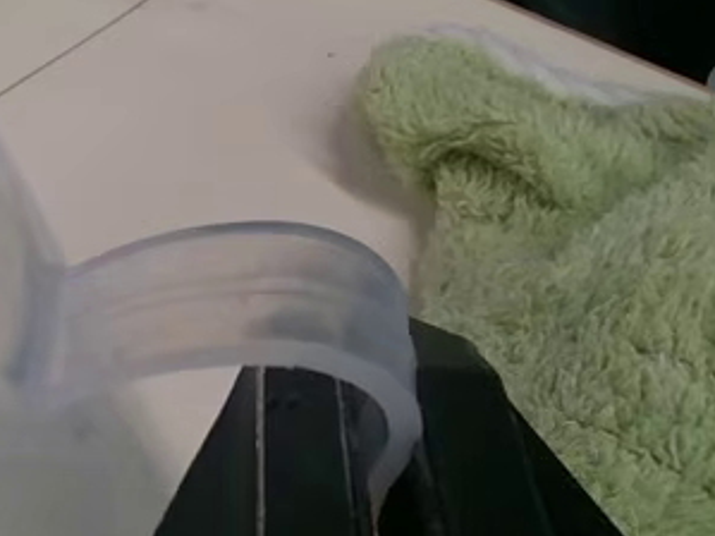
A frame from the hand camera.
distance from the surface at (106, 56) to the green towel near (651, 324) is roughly 6.8 in
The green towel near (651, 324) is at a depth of 5.3 in.
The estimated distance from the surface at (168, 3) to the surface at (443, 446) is 8.8 in.
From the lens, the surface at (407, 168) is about 7.7 in away.
